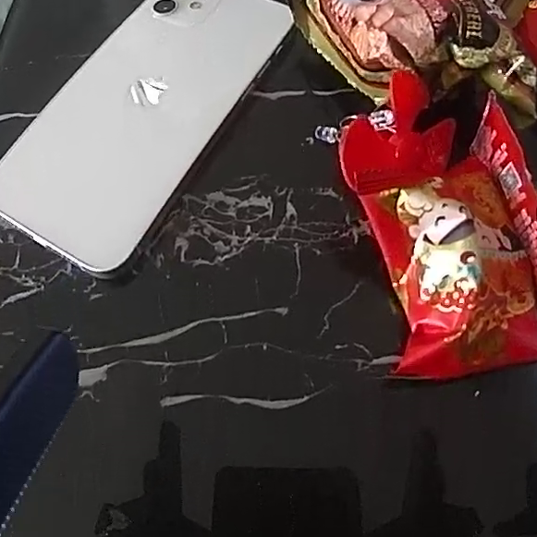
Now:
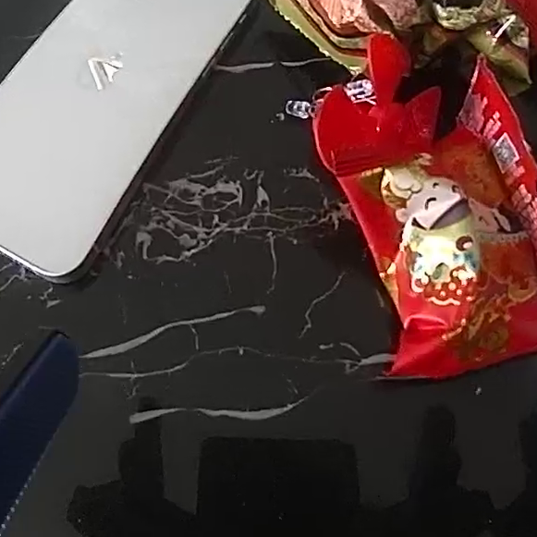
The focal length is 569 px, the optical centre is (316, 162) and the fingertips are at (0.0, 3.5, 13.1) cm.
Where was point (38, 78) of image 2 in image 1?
[88, 93]
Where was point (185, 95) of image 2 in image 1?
[224, 117]
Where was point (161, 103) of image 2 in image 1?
[202, 123]
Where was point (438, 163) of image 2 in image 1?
[449, 186]
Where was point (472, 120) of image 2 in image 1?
[483, 150]
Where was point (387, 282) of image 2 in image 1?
[399, 291]
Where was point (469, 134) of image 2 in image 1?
[479, 162]
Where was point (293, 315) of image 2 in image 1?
[313, 317]
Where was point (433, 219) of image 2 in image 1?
[442, 235]
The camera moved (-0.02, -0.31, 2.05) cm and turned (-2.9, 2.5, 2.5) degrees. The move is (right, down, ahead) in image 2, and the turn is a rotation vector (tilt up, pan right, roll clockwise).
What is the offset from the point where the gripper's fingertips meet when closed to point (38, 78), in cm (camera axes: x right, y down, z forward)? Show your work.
Match in image 1: (88, 93)
Lens distortion: too large to triangulate
Estimated depth ≈ 19.3 cm
Right of the camera ≈ -10.4 cm
Down from the camera ≈ -3.2 cm
From the fingertips = (right, down, depth) − fingertips = (-10.4, -3.2, 19.3) − (0.0, 3.5, 13.1) = (-10.4, -6.7, 6.2) cm
Between the fingers? no
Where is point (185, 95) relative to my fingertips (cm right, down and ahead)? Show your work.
Match in image 1: (224, 117)
Lens distortion: too large to triangulate
Estimated depth ≈ 19.3 cm
Right of the camera = (x − centre x) × depth ÷ focal length = (185 − 316) × 19.3 ÷ 569 = -4.4 cm
Down from the camera = (y − centre y) × depth ÷ focal length = (95 − 162) × 19.3 ÷ 569 = -2.3 cm
From the fingertips = (right, down, depth) − fingertips = (-4.4, -2.3, 19.3) − (0.0, 3.5, 13.1) = (-4.4, -5.8, 6.2) cm
Between the fingers? no
